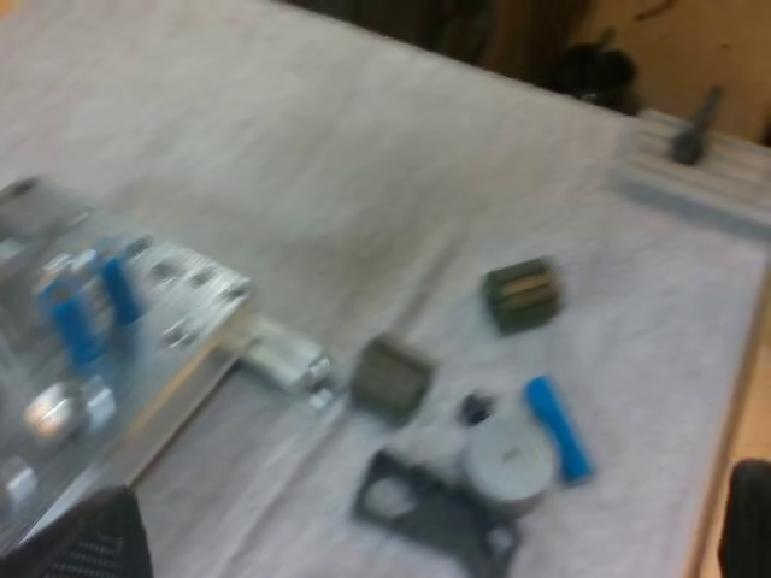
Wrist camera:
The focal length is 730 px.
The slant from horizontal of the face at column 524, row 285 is 9 deg.
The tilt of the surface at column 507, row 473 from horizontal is 4 deg.
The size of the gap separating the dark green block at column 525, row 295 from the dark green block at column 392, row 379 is 0.061 m.
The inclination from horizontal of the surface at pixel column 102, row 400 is 4 deg.
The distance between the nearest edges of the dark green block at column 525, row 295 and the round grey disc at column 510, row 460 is 0.068 m.
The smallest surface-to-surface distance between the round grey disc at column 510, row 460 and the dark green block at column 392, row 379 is 0.032 m.
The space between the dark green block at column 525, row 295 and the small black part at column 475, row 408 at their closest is 0.047 m.
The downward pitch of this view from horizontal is 52 deg.
